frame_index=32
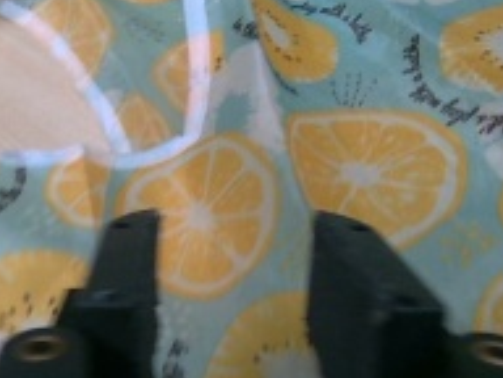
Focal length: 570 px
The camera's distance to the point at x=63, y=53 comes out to 216 millimeters.
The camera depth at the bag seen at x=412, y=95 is 190 millimeters.
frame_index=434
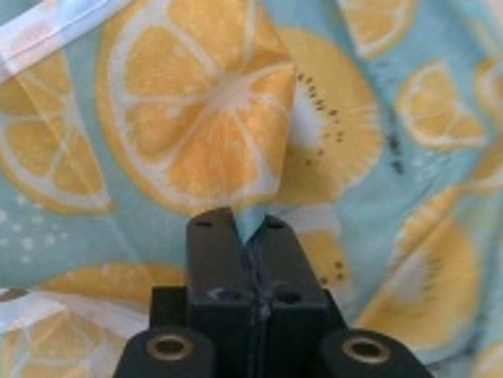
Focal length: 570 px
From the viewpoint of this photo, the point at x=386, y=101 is 244 millimeters away.
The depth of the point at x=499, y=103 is 261 millimeters.
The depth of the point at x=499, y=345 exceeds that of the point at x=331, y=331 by 136 millimeters.
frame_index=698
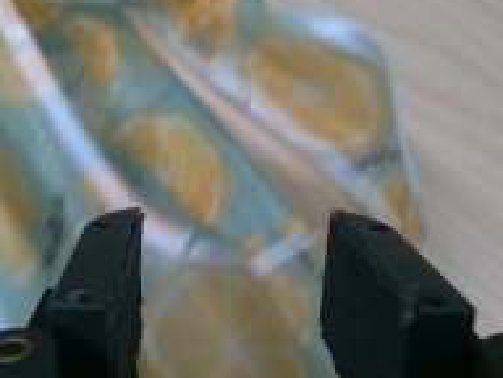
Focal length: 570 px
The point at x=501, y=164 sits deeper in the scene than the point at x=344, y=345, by 134 millimeters.
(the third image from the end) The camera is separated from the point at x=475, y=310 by 144 millimeters.
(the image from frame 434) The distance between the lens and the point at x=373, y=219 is 220 millimeters.
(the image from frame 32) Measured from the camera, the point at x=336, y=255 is 89 millimeters away.
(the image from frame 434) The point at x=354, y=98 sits 234 millimeters from the camera.
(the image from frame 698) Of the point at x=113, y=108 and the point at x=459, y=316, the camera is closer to the point at x=459, y=316.
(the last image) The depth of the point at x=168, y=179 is 202 millimeters.
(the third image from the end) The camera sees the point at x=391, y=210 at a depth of 170 millimeters.
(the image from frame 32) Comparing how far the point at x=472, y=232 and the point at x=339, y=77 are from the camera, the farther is the point at x=339, y=77.
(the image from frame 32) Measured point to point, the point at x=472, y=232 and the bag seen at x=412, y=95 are 50 millimeters apart.
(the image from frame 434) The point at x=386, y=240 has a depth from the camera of 219 millimeters.
